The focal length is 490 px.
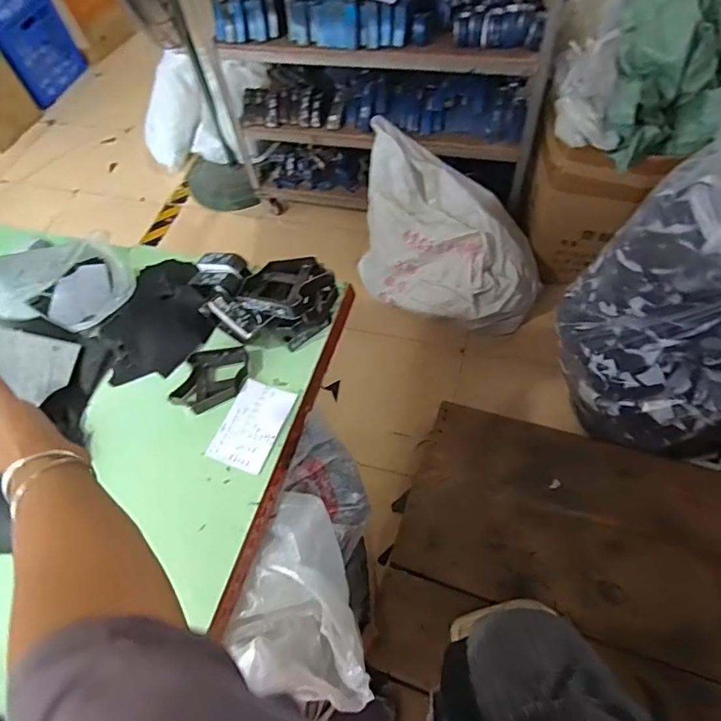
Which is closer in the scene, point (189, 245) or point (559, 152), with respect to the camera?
point (559, 152)

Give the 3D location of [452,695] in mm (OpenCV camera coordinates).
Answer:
(89, 323, 473)

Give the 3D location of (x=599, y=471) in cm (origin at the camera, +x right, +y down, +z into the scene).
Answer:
(67.0, 31.2, 137.5)

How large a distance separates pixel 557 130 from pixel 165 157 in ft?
6.011

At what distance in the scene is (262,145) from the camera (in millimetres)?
2084

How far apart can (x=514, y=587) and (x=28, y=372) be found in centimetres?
119.6

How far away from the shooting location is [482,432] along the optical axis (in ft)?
4.692

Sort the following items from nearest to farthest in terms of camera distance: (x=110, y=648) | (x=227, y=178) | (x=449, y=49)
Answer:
(x=110, y=648), (x=449, y=49), (x=227, y=178)

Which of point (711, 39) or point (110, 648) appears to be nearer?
point (110, 648)

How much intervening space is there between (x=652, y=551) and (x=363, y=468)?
79.0 cm

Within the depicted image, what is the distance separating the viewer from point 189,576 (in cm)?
72.2

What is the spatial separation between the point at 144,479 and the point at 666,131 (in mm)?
1448

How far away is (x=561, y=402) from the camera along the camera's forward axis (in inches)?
67.37

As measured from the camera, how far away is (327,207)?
6.832 ft

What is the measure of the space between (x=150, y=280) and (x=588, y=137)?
1131mm

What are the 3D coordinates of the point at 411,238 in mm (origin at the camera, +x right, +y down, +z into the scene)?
(171, -410, 1655)

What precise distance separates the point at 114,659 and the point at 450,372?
161.8cm

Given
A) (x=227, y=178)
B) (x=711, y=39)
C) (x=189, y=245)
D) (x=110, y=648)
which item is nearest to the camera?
(x=110, y=648)

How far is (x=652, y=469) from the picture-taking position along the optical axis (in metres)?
1.355

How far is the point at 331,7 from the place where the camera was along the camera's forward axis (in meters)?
1.415

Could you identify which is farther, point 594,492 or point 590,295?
point 594,492

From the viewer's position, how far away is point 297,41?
1501mm

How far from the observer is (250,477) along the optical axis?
805 mm
